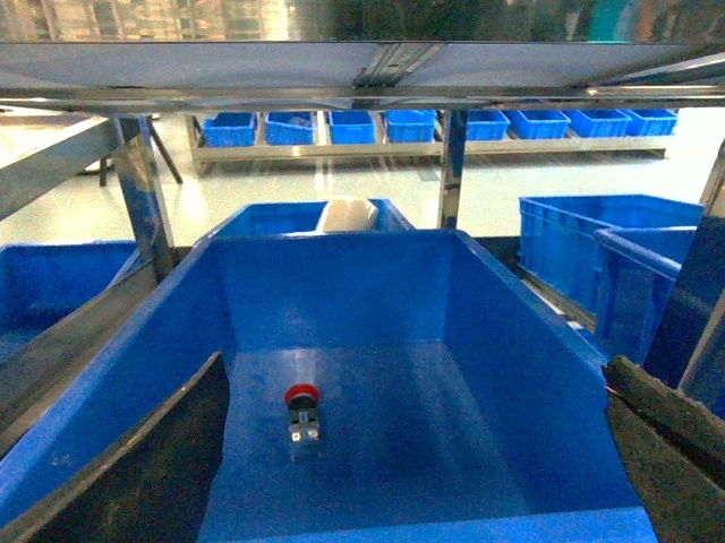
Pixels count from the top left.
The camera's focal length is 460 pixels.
**Question:** From the camera, how far is the surface at (x=87, y=498)? Answer in millimetres.
**Answer:** Approximately 64 mm.

**Question:** From where the camera stands, is the surface at (x=145, y=490) or the surface at (x=223, y=379) closer?
**Answer:** Should be the surface at (x=145, y=490).

**Question:** How far is the surface at (x=276, y=363) beyond the surface at (x=636, y=60) as seen from the camera? Answer in millimetres.
**Answer:** 350 mm more distance.

**Question:** Checking: how far is the surface at (x=90, y=382) from my camera right now? Answer in millimetres.
**Answer:** Looks like 294 mm.

**Question:** Say the depth of the surface at (x=681, y=446). Answer in millimetres.
**Answer:** Roughly 77 mm.

